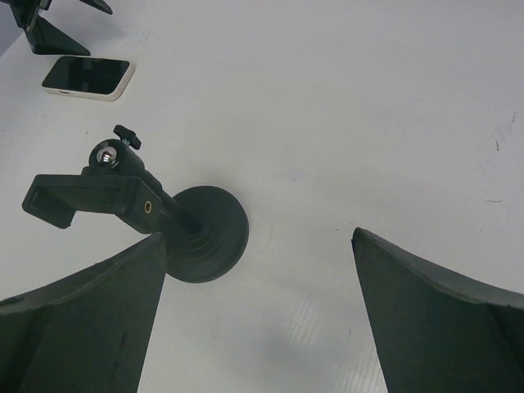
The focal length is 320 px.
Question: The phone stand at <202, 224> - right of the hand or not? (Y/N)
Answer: N

